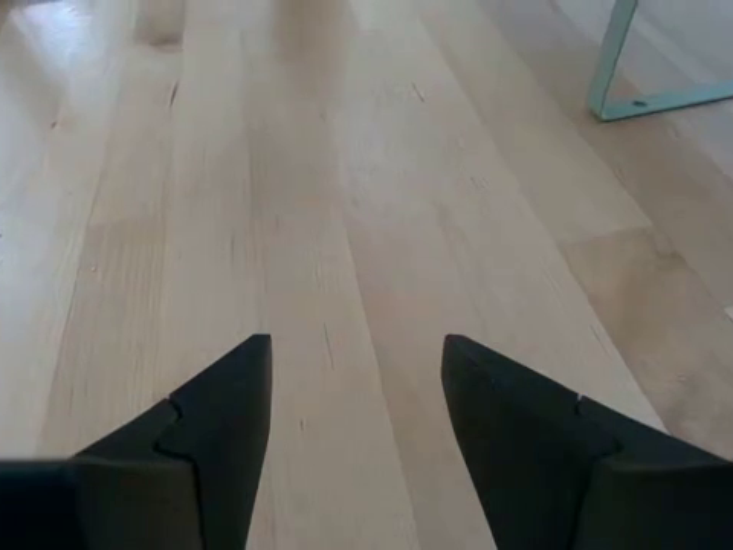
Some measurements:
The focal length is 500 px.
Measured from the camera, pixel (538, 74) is 330 mm away.
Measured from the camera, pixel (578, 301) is 220 mm away.
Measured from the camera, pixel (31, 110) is 348 mm away.
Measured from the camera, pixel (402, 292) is 227 mm away.
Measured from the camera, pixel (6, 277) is 245 mm away.
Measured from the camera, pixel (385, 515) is 170 mm away.
